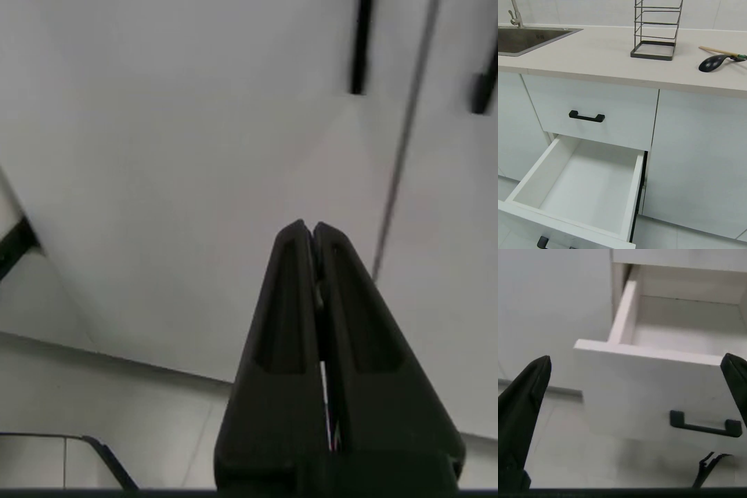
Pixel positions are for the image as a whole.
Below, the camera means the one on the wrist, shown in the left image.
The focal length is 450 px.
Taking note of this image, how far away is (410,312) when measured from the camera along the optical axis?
0.470 metres

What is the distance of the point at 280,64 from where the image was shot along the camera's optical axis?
0.306 meters

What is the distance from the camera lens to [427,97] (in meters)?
0.294

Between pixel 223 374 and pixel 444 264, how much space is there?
1.356 ft

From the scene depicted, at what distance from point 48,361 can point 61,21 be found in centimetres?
63.4

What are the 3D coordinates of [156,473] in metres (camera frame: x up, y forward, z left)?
(-0.334, 0.675, 0.135)

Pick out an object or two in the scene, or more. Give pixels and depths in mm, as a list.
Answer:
- white cabinet doors (187,165): 401 mm

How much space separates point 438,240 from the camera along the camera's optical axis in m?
0.385

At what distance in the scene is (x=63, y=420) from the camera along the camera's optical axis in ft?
2.420

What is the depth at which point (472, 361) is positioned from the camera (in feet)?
1.678

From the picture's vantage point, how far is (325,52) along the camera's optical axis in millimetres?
291

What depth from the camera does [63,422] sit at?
0.736m

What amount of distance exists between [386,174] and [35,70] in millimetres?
292

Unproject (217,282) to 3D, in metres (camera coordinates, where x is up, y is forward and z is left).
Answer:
(-0.040, 0.523, 0.035)

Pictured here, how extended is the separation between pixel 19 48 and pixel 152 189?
15.2 centimetres

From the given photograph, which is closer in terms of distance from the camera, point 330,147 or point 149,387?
point 330,147

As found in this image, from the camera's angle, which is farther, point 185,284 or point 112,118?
point 185,284

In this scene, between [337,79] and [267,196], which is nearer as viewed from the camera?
[337,79]
